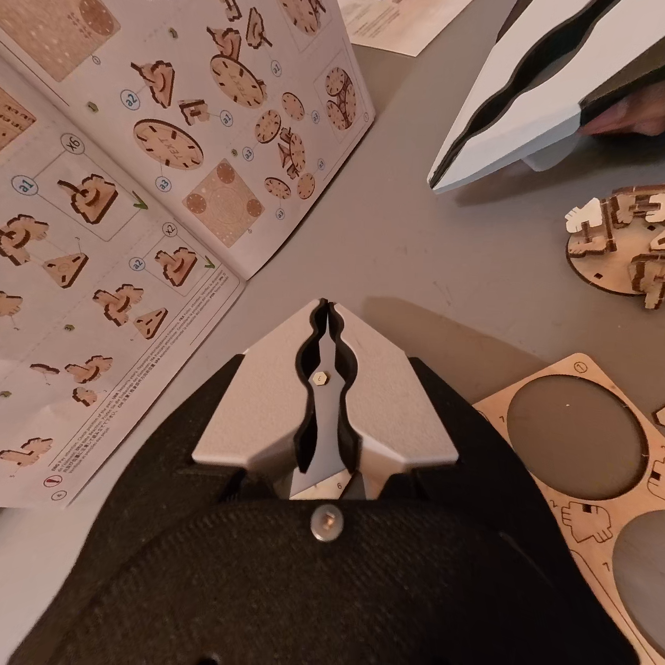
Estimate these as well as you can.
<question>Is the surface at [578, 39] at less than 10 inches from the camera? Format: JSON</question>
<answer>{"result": true}</answer>
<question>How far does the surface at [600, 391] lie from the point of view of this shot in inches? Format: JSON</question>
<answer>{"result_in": 5.3}</answer>
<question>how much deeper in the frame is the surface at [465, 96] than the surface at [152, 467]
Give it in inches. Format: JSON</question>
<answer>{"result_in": 6.7}</answer>
